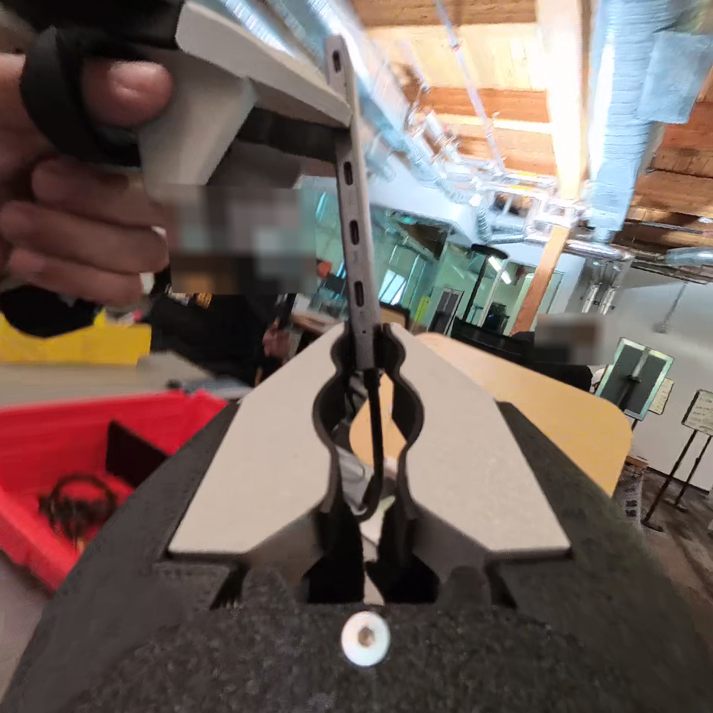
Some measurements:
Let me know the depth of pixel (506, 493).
71 mm.
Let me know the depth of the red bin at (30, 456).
444 mm.
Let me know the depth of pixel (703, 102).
3213 mm.
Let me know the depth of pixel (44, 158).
151 mm.
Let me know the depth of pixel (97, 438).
507 mm.
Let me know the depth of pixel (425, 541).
69 mm.
